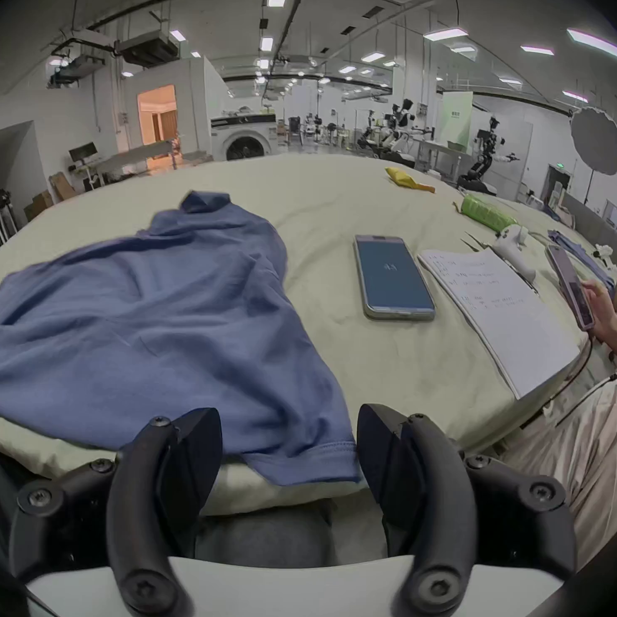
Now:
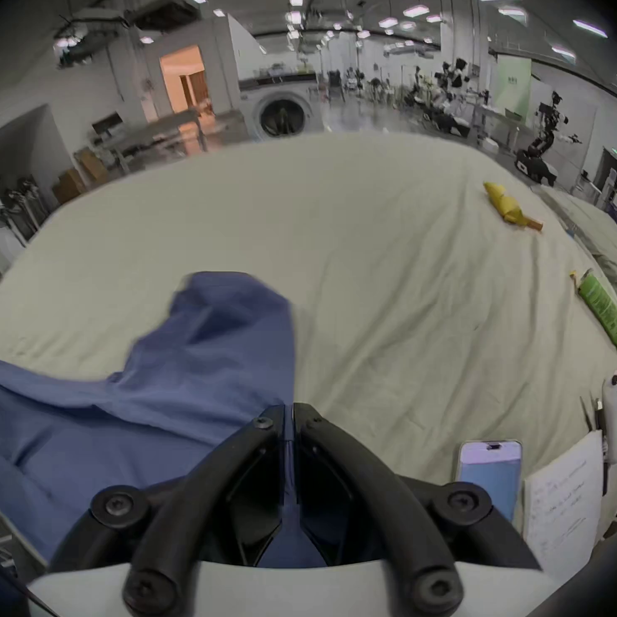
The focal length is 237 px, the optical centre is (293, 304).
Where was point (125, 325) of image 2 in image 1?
[140, 229]
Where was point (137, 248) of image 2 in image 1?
[144, 205]
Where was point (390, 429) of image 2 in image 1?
[308, 237]
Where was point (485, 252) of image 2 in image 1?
[376, 194]
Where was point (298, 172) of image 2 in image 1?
[257, 171]
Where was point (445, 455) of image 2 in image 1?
[346, 246]
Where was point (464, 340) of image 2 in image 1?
[353, 215]
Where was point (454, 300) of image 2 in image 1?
[348, 205]
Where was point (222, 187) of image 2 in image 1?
[204, 179]
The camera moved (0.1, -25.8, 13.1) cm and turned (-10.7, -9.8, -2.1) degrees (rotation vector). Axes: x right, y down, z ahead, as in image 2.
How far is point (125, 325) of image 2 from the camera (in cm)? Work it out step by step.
In image 1: (140, 229)
Lens distortion: too large to triangulate
Estimated depth ≈ 26.7 cm
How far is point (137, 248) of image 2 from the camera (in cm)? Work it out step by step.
In image 1: (144, 205)
Lens distortion: too large to triangulate
Estimated depth ≈ 37.1 cm
